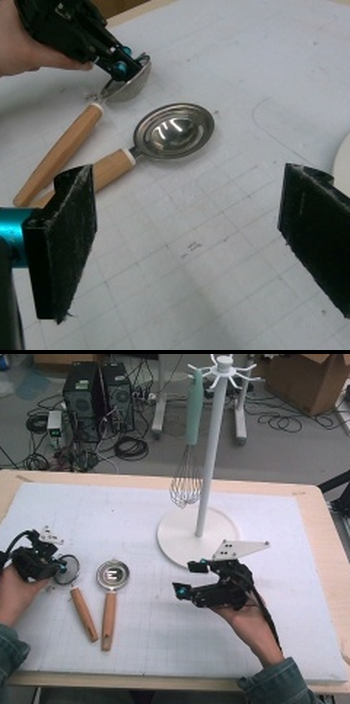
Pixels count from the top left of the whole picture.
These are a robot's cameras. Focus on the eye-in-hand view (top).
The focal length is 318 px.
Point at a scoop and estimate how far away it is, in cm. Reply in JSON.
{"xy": [174, 130], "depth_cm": 28.9}
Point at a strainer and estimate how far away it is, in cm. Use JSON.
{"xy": [131, 89], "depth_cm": 35.2}
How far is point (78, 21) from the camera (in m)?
0.325
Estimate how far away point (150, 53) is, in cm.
42.5
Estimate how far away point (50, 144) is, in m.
0.334
